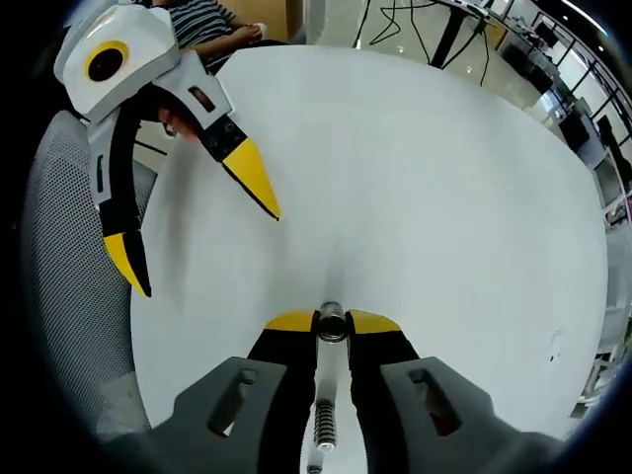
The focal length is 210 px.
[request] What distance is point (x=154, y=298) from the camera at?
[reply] 14.5 cm
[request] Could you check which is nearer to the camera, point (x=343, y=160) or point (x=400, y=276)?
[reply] Point (x=400, y=276)
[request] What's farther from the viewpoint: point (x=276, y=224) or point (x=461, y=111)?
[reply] Point (x=461, y=111)
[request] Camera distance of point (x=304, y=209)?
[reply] 17.8 cm
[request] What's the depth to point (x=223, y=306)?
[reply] 15.0 cm
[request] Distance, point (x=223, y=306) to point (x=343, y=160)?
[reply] 17.1 cm
